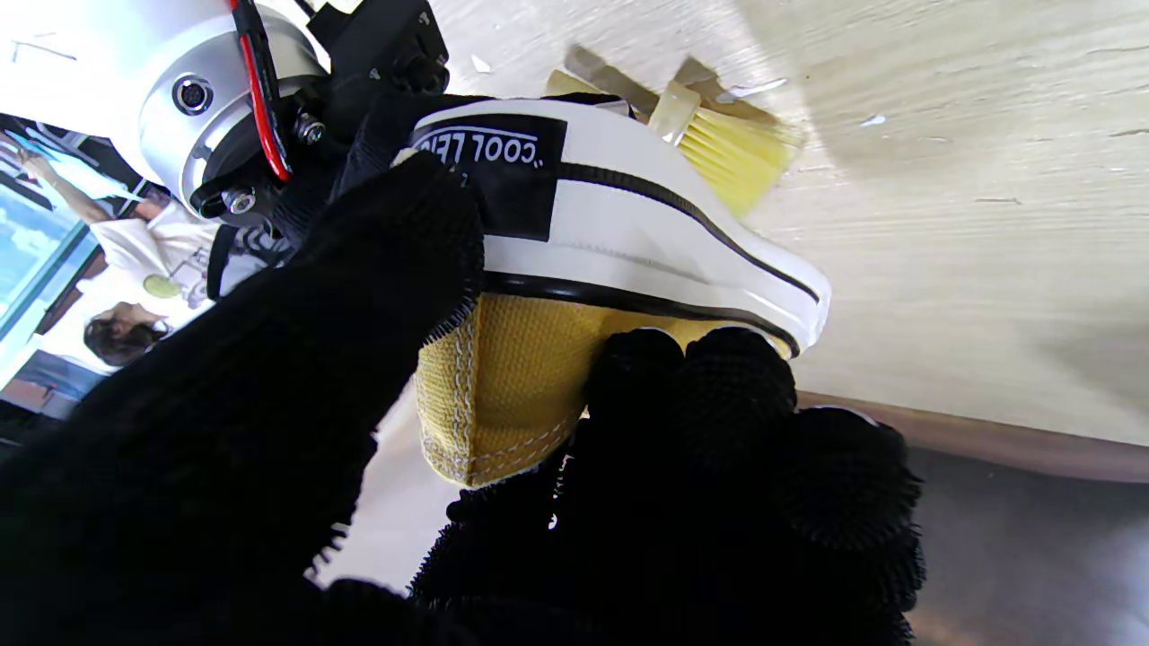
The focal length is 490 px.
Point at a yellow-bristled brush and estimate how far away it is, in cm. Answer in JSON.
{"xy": [740, 151], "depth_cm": 28.2}
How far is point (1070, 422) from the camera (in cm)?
38.8
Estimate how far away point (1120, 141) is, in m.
0.200
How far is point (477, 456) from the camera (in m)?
0.109
